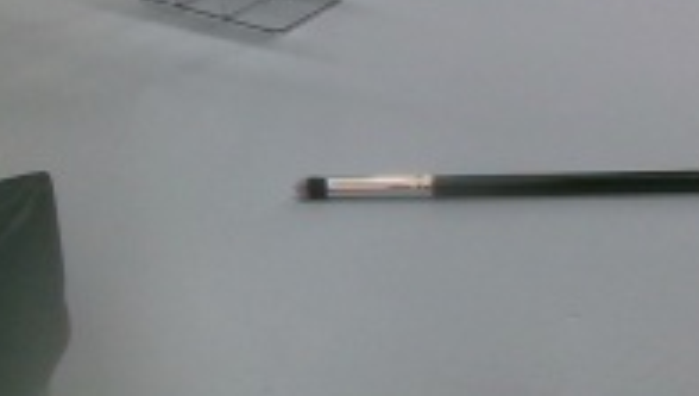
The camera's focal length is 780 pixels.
What's the distance to the spot at <451, 351> from the camera position in centimeters? 23.0
Estimate depth: the spot at <529, 1>. Answer in centimeters. 42.4
distance from camera to the spot at <101, 322> in centimeters? 25.6
At what distance from the camera does the spot at <144, 362> appear in centimeters? 24.0
